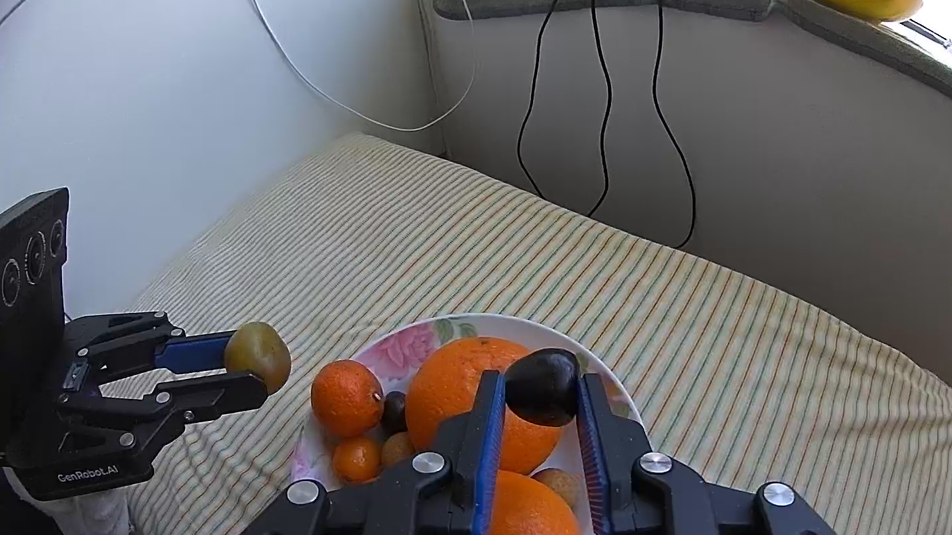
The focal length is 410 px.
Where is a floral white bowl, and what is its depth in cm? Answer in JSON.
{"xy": [393, 357], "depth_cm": 22.4}
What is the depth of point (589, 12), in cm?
34.8
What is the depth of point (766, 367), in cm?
23.0
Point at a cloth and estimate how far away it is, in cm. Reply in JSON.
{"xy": [371, 237], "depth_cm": 33.7}
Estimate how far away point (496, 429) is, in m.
0.094
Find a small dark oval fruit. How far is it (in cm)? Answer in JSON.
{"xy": [542, 381], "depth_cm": 12.0}
